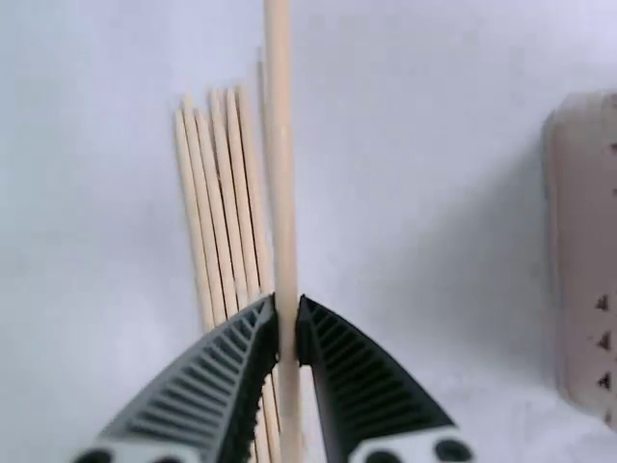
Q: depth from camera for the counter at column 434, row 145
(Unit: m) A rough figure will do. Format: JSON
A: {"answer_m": 0.21}
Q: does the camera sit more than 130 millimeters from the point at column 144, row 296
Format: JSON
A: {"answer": true}
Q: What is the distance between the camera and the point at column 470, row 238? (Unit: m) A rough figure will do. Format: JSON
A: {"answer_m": 0.22}
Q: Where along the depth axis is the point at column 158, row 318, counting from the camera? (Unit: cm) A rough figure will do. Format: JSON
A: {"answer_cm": 23}
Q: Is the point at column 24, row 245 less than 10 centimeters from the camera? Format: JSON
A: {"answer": false}
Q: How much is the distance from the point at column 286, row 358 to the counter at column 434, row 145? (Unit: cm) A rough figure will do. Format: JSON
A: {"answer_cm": 13}
